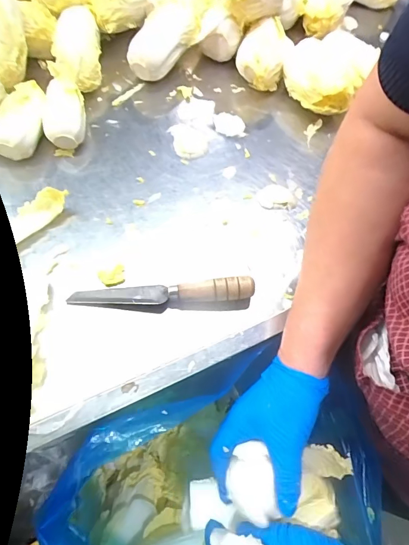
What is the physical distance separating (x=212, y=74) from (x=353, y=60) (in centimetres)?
22.3

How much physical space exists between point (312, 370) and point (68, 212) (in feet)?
1.111

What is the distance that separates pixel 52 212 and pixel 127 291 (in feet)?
0.464

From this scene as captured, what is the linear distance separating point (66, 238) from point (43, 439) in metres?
0.225

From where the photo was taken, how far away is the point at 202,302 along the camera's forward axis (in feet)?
1.313

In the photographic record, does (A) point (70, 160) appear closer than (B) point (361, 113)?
No

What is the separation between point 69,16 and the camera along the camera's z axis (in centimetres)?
53.0

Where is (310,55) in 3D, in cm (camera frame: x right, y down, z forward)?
(16.4, -33.7, 56.6)

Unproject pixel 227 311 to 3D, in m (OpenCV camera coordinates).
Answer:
(0.025, 0.043, 0.404)

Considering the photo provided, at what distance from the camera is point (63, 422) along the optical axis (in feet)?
1.029

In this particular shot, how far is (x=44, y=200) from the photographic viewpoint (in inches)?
17.00

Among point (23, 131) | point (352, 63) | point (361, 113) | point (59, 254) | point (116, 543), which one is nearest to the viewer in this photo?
point (361, 113)

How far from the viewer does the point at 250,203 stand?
1.602ft

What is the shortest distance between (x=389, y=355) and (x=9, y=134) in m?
0.504

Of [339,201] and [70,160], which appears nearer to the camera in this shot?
[339,201]

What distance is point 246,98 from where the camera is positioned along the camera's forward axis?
592mm

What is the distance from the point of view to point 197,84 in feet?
1.945

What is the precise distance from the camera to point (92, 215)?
458 mm

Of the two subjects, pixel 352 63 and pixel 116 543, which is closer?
pixel 116 543

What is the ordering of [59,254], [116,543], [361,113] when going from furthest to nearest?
[116,543] → [59,254] → [361,113]

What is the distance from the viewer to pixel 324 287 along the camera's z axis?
1.046 ft

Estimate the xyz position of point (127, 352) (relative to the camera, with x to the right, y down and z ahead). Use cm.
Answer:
(-8.2, 8.5, 38.4)

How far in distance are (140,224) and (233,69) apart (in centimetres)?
33.8
